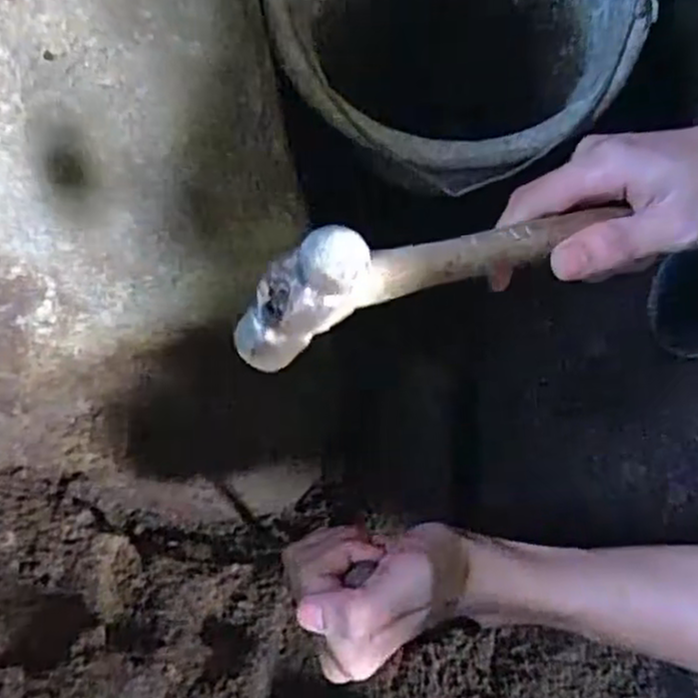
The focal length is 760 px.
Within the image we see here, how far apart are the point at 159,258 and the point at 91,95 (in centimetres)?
10.1

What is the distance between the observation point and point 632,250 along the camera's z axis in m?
0.318

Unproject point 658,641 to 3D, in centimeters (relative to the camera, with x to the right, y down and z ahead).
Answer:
(14.9, 13.8, 36.4)

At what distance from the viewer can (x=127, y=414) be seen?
0.508 meters

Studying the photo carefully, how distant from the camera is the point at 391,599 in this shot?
34.6 centimetres

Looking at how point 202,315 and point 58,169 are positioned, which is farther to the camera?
point 202,315

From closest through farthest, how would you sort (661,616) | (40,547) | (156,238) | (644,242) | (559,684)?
(644,242) < (661,616) < (156,238) < (40,547) < (559,684)

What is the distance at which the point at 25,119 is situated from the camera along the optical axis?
1.251 ft

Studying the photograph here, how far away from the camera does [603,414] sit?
603 millimetres

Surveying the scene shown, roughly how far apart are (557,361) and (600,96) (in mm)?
235

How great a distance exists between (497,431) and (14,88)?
0.420 meters

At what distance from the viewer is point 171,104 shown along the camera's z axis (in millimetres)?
393

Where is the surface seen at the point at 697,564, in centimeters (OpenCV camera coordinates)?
(17.3, 10.5, 37.1)

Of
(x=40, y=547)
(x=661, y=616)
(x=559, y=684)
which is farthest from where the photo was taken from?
(x=559, y=684)

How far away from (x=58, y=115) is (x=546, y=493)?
1.429 ft

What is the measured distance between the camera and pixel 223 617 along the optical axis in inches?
20.66

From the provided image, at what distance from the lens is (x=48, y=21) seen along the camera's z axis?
1.185 ft

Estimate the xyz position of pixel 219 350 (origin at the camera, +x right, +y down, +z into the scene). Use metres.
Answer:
(-0.081, -0.001, 0.496)

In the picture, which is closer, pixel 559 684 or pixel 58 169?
pixel 58 169

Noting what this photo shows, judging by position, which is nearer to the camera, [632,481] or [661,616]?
[661,616]

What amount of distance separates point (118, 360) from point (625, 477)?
15.13 inches

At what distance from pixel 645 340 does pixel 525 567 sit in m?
0.294

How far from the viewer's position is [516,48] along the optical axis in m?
0.666
